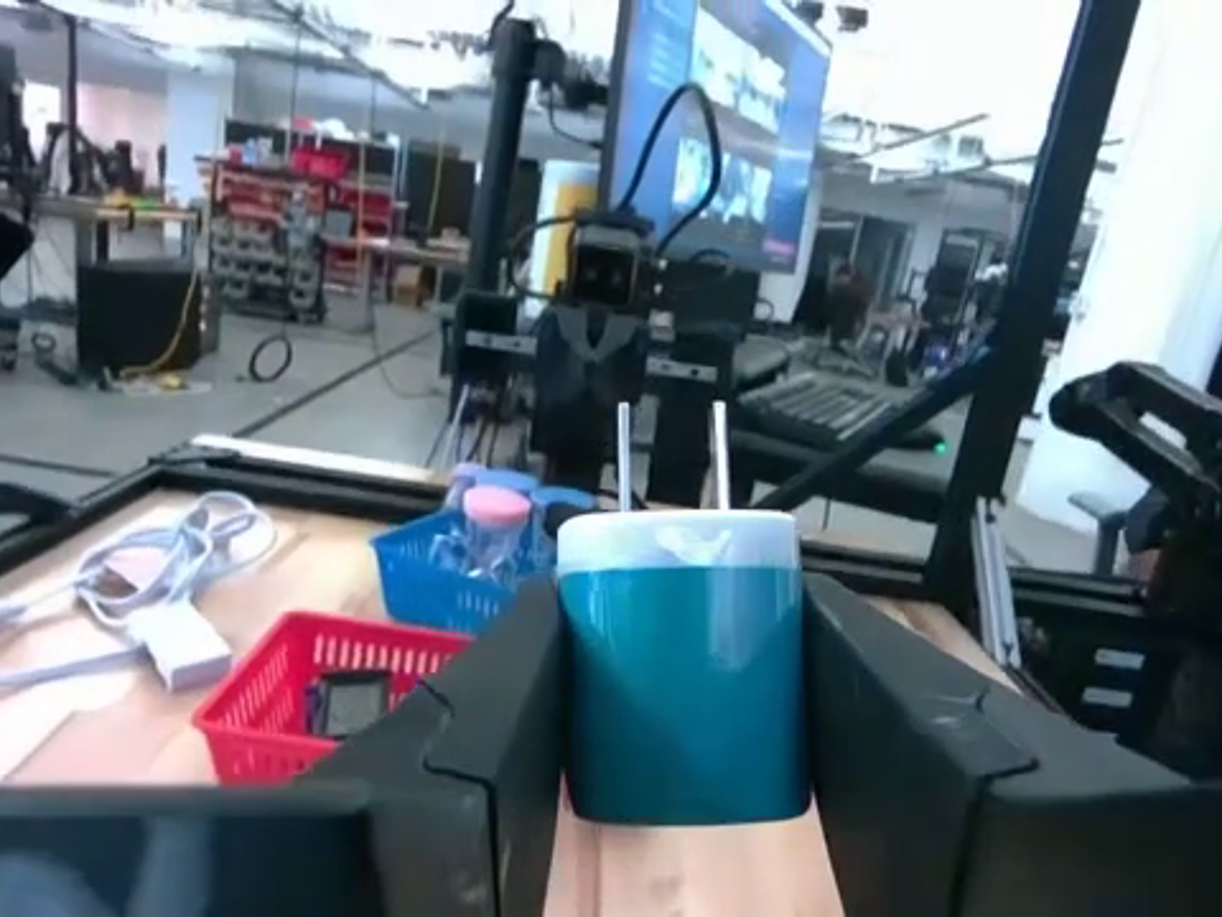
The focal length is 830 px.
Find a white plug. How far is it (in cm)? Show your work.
Location: (171, 627)
Edges: (154, 661), (207, 622)
Size in the image = √((207 - 154)² + (661 - 622)²) = 66 px
Physical size ≈ 3.6 cm
Distance = focal length × physical size / size in the image = 830 × 3.6 / 66 = 45.3 cm
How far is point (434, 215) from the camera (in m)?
5.04
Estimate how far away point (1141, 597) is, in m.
0.79
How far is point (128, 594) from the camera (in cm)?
53.7
